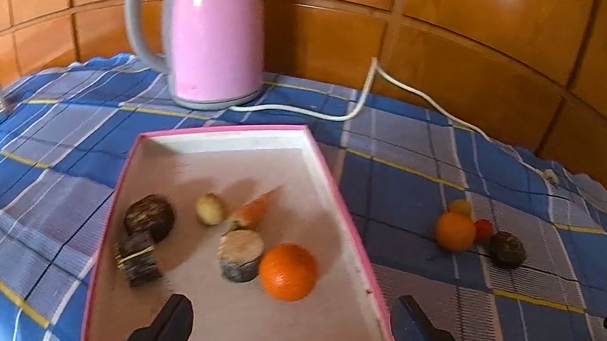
The kettle doesn't move. Which direction in the frame, up or down, does the orange @ (288, 268) have to travel to reach it?
Answer:
Up.
Please say whether the orange @ (288, 268) is too wide for gripper fingers that open to 0.71 in. (Y/N)
Answer:
Y.
To end up at the orange @ (288, 268), does the kettle have to move farther from the camera or closer to it?
Answer:
Closer.
